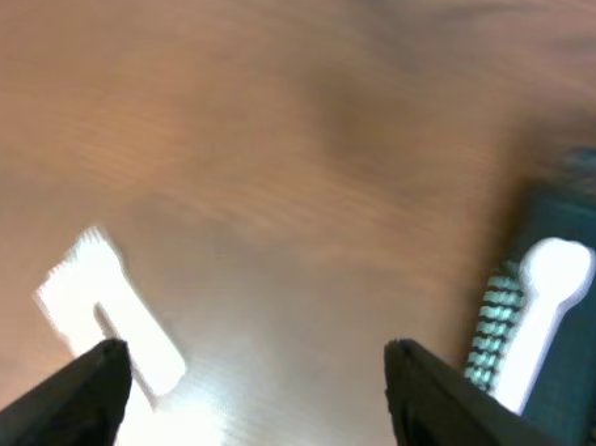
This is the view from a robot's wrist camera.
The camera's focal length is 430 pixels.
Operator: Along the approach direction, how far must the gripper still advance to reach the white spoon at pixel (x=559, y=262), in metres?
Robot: 0.231 m.
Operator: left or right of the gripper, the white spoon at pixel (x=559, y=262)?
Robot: Right, as far as I can tell.
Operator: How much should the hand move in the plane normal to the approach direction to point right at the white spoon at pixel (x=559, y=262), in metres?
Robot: Move the gripper 0.261 m right and 0.123 m down.
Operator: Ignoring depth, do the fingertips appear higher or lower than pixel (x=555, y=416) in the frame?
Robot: The fingertips are higher in the frame.
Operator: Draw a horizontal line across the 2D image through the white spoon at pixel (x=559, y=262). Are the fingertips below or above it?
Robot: In the 2D image, the fingertips are below the white spoon at pixel (x=559, y=262).
